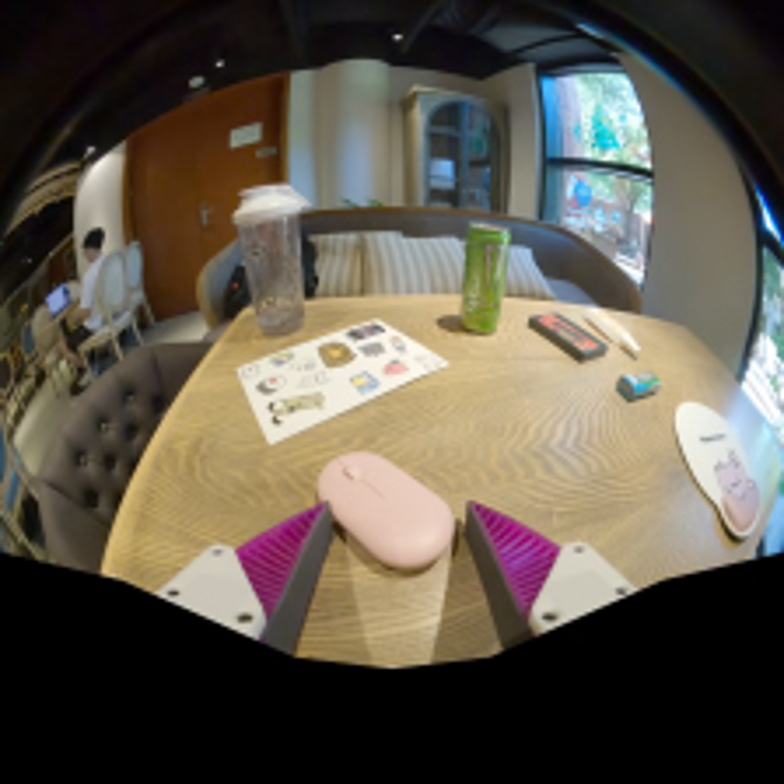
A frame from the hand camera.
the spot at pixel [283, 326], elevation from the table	1.6 centimetres
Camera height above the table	19.1 centimetres
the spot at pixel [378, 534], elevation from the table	3.5 centimetres
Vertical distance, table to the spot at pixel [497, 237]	13.8 centimetres
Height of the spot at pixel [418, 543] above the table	3.7 centimetres
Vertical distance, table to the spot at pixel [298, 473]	0.0 centimetres
